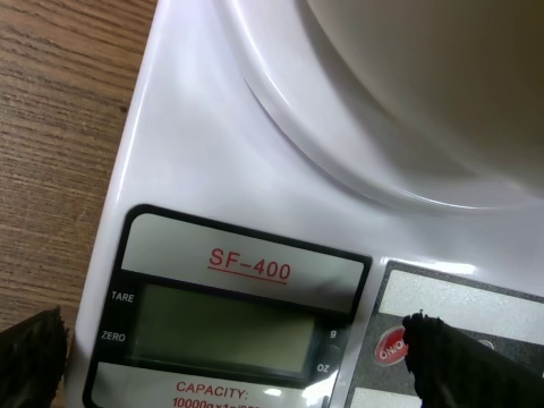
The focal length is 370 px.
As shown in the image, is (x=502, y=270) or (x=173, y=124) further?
(x=502, y=270)

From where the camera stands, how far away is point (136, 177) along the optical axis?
8.9 cm

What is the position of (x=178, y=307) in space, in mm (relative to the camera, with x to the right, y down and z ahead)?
(-24, 27, 93)

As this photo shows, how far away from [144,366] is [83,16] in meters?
0.102

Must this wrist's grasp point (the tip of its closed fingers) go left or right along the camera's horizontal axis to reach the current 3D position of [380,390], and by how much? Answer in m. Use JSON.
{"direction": "right", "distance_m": 0.041}

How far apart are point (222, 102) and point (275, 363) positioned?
72 mm

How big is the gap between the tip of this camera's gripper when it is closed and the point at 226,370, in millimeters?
12

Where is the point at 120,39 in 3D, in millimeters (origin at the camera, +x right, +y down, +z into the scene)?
(-46, -51, 109)

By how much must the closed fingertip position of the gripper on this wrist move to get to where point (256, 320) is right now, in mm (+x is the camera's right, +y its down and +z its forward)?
(4, -3, 5)

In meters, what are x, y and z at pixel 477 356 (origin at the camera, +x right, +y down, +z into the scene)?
(0.041, 0.030, 0.076)

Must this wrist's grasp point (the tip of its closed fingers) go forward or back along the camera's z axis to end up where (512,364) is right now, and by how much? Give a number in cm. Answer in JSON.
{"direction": "back", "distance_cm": 2.2}

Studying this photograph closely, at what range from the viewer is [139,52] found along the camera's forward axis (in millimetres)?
111

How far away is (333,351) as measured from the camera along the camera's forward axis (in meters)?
0.107

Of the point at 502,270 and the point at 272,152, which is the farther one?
the point at 502,270

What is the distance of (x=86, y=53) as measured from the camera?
10.6 centimetres

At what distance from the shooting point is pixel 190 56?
93 mm

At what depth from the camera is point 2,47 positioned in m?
0.099

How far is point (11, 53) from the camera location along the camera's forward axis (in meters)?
0.100

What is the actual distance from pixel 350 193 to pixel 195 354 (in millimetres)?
60

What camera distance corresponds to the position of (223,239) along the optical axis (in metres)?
0.095

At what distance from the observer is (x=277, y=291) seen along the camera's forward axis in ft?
0.328

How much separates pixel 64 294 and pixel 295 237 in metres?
0.069

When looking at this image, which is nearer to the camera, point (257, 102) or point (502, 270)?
point (257, 102)

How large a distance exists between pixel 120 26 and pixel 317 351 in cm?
11.4

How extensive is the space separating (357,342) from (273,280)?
0.033 m
